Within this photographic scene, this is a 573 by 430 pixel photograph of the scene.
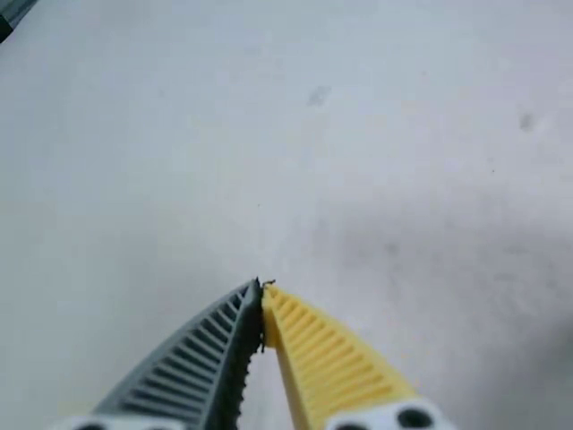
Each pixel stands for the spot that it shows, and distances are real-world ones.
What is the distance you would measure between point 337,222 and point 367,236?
20 mm

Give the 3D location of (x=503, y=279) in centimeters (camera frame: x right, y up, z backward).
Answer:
(11.4, -3.3, -21.3)

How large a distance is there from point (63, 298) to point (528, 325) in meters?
0.257

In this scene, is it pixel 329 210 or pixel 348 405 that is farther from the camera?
pixel 329 210

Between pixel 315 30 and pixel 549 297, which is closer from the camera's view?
pixel 549 297

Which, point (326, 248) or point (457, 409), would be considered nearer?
point (457, 409)

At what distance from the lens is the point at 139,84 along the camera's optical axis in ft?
1.163

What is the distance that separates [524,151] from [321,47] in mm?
183

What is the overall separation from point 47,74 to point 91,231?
20.7 centimetres

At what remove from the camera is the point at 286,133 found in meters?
0.296

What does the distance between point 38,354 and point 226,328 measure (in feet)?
0.583

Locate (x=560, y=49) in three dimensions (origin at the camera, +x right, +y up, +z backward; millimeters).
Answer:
(206, 126, -303)

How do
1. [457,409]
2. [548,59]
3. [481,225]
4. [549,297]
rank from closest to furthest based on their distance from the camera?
[457,409] < [549,297] < [481,225] < [548,59]

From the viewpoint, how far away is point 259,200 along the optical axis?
0.266 meters

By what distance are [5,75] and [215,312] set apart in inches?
16.36

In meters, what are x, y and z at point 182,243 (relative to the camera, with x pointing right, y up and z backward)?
(-0.066, -0.017, -0.255)

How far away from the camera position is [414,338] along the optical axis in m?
0.203

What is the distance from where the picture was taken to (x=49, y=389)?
0.704 feet

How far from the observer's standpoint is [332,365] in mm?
93

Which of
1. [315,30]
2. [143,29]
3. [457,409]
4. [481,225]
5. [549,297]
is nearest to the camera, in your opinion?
[457,409]

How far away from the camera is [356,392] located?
0.084 m

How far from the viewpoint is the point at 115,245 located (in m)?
0.261

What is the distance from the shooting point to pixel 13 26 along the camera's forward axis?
453 mm
